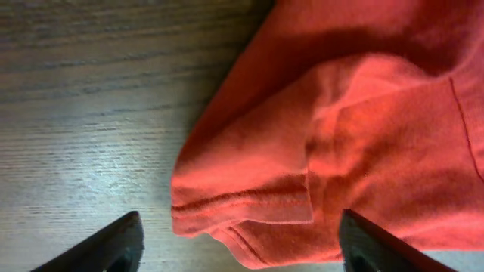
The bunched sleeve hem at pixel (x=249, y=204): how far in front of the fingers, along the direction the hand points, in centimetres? 1.7
